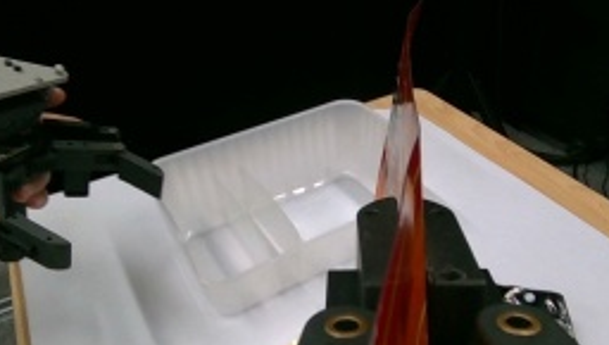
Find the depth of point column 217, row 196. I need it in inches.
approximately 21.2 in
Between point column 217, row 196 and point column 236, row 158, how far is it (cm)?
approximately 4.4 cm
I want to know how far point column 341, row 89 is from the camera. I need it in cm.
approximately 165.4 cm
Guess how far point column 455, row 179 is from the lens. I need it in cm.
approximately 58.3 cm
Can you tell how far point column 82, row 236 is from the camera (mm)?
approximately 562 mm
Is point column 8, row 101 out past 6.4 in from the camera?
yep
